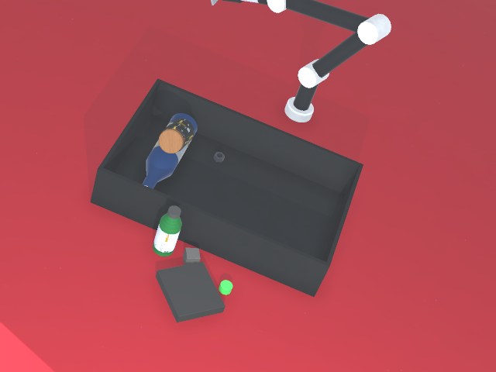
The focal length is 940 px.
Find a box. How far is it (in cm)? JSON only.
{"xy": [190, 291], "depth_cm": 218.4}
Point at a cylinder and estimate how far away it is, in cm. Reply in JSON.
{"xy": [225, 287], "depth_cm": 222.8}
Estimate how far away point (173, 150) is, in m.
2.335
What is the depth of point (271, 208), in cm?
247.5
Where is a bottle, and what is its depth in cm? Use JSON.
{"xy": [167, 232], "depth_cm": 220.7}
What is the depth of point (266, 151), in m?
2.572
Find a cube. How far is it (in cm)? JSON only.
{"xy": [191, 256], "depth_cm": 224.9}
